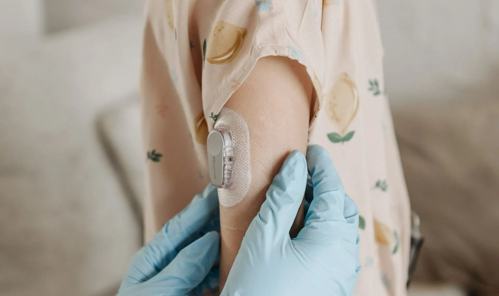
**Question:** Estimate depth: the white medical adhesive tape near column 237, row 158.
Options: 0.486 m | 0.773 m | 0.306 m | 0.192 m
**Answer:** 0.306 m

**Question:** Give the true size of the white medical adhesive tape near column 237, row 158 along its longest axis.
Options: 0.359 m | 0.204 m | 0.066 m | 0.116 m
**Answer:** 0.066 m

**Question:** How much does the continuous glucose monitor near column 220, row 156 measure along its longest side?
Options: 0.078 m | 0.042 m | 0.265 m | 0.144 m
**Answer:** 0.042 m

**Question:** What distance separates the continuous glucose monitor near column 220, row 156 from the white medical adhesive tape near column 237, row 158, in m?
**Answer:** 0.014 m

